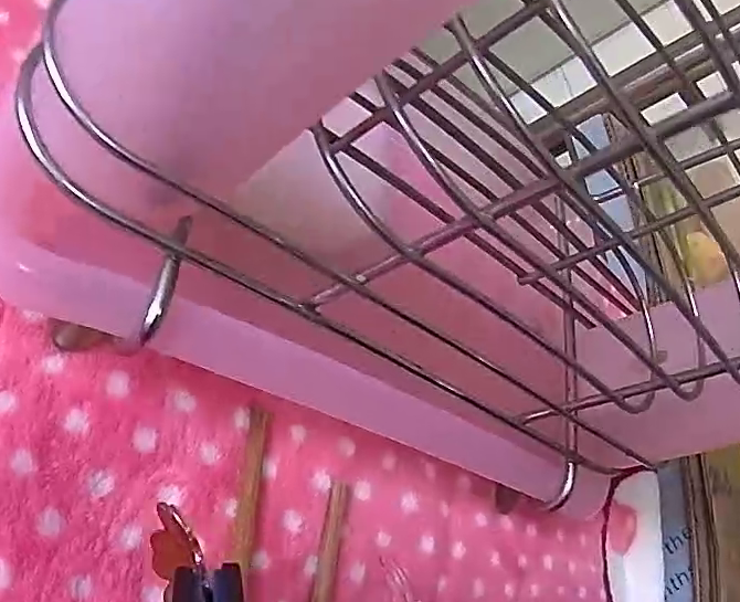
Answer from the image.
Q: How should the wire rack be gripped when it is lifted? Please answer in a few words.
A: Firmly, by its outer wire frame.
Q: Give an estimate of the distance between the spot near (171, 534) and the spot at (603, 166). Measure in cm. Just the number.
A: 13.8
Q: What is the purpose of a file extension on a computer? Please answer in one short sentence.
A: It indicates the type of a file, which helps the computer select a suitable program to open it.
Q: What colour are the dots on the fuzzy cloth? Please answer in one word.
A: White
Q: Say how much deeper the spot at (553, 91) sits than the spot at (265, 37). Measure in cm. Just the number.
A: 103.7
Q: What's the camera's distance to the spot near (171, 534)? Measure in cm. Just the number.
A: 16.8
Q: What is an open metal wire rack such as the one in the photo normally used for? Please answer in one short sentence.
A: It is normally used for holding items while allowing air or water to pass through.
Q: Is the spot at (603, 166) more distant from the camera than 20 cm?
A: Nope.
